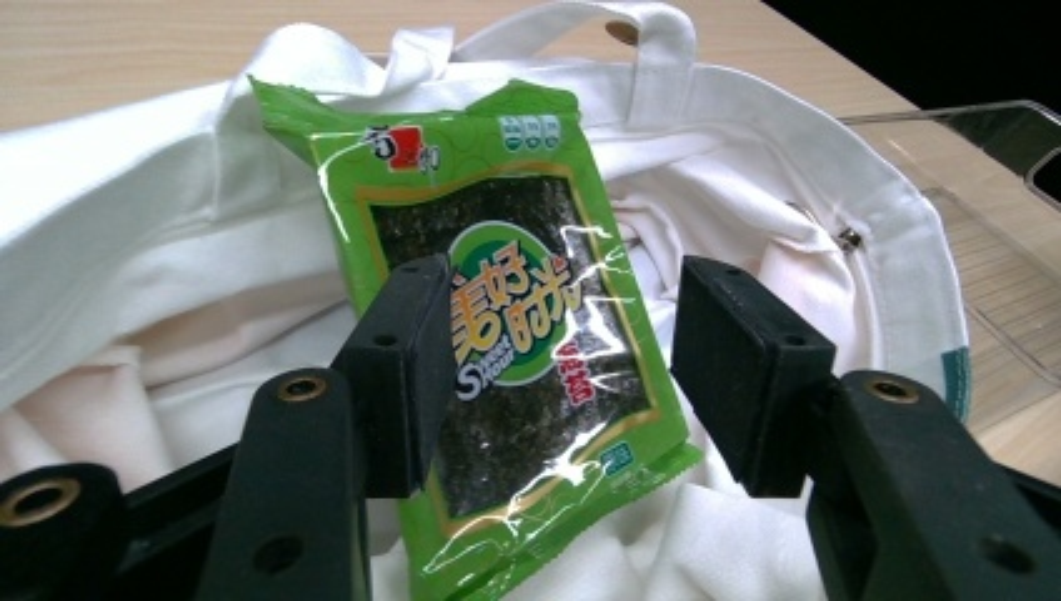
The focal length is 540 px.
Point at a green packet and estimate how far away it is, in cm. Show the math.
Location: (469, 181)
Endpoints: (427, 113), (564, 548)
Size in the image = √((564 - 427)² + (548 - 113)²) = 456 px
Actual size ≈ 12.9 cm
Depth = focal length · actual size / size in the image = 540 · 12.9 / 456 = 15.3 cm
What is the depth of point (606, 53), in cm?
45.2
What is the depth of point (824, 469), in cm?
7.6
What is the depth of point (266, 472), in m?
0.058
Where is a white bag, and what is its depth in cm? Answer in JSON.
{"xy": [171, 281], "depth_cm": 14.8}
